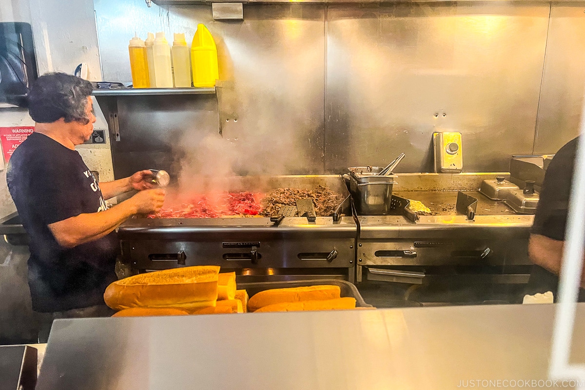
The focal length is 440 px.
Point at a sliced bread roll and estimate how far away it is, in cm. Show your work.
Position in the image: (165, 289)
Edge pixels: (103, 296), (217, 283)
Apparent size = √((217 − 103)² + (296 − 283)²) = 115 px
Real size ≈ 30.0 cm
Depth = focal length × real size ÷ apparent size = 440 × 30.0 ÷ 115 = 114.8 cm
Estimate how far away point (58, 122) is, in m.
1.214
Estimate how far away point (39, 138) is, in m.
1.180
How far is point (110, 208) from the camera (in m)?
1.369
